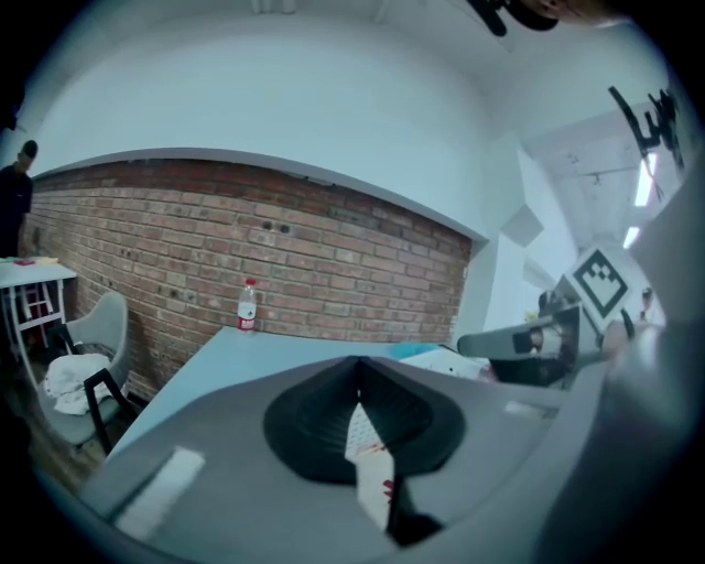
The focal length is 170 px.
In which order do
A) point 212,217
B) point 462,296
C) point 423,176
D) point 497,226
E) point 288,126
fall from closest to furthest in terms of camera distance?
point 288,126
point 212,217
point 423,176
point 497,226
point 462,296

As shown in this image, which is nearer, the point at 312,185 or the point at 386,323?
the point at 312,185

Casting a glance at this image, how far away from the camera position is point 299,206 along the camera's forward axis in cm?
63.7

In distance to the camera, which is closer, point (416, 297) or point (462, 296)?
point (416, 297)

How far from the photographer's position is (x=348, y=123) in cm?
52.4

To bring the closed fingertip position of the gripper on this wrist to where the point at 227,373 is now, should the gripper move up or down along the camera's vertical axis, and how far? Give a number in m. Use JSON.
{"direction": "down", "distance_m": 0.218}

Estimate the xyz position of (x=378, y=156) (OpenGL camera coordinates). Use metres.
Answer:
(0.098, 0.471, -0.572)

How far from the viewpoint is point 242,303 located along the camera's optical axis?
0.53 m

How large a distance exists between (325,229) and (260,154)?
37.7cm

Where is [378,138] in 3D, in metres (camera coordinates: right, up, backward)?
(0.101, 0.567, -0.565)

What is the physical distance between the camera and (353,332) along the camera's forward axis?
0.75 m

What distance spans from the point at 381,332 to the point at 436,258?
1.638 ft

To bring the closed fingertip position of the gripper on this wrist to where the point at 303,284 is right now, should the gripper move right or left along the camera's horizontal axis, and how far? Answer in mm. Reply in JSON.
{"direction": "left", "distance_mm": 216}

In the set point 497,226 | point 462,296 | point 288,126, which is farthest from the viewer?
point 462,296

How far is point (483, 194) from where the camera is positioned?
0.78 metres

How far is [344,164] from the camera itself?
0.54 m

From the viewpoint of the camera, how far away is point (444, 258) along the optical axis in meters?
0.88

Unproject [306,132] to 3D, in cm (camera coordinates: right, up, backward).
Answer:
(-17.1, 52.6, -48.6)

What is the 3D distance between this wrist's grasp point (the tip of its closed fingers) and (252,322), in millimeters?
605

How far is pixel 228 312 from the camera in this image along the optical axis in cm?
58.6

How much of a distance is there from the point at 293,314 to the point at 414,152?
0.89 m

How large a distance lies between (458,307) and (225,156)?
141.9 centimetres

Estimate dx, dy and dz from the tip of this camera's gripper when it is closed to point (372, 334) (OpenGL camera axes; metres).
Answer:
(0.086, -0.232, -0.675)

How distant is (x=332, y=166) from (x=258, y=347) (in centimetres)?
70.0

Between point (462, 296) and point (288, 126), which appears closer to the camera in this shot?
point (288, 126)

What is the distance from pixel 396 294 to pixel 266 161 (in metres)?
0.80

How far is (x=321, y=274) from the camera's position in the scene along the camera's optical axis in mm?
690
